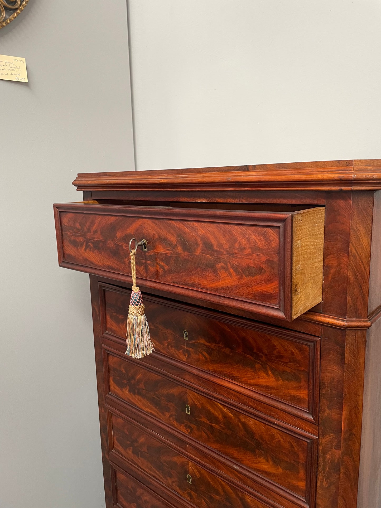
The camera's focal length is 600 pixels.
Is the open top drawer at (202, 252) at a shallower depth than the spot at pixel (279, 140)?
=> yes
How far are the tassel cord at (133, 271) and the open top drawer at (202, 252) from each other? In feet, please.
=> ~0.6 feet
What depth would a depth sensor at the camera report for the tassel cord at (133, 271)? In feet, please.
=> ~4.3 feet
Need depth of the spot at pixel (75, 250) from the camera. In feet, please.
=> ~4.9 feet
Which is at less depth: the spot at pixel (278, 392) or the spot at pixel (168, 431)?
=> the spot at pixel (278, 392)
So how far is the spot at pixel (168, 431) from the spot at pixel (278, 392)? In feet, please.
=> ~1.4 feet
